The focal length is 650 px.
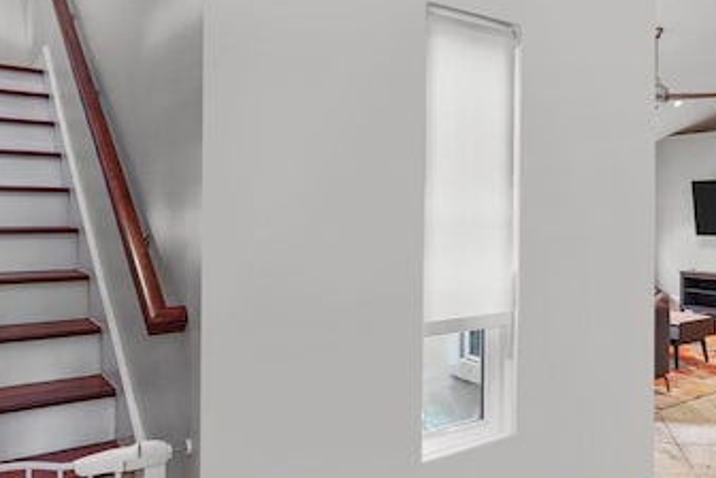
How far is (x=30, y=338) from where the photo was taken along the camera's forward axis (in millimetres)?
2497

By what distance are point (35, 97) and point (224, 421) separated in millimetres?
2790

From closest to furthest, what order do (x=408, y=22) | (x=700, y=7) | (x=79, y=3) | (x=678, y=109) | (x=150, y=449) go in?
(x=150, y=449)
(x=408, y=22)
(x=79, y=3)
(x=700, y=7)
(x=678, y=109)

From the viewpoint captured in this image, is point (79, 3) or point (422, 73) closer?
point (422, 73)

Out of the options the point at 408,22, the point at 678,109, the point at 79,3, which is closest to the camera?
the point at 408,22

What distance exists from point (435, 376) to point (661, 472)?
1917 mm

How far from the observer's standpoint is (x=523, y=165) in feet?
7.64

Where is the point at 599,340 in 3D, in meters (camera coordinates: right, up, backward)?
(1.01, -0.42, -2.59)

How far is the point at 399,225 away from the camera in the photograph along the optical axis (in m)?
2.06

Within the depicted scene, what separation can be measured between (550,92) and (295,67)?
106cm

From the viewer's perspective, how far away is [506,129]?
91.5 inches

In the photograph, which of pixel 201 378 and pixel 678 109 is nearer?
pixel 201 378

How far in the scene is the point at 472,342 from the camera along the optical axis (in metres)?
2.41

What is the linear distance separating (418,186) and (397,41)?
47 cm

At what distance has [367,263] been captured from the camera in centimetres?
201

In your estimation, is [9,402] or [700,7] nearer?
[9,402]

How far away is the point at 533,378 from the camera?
240cm

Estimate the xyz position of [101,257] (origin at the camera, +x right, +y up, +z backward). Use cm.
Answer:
(-99, -6, -277)

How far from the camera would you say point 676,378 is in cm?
530

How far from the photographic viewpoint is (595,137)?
252 cm

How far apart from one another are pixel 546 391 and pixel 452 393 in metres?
0.39

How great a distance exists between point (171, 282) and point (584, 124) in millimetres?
1637

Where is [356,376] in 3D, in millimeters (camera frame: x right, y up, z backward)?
(9, -414, -2014)
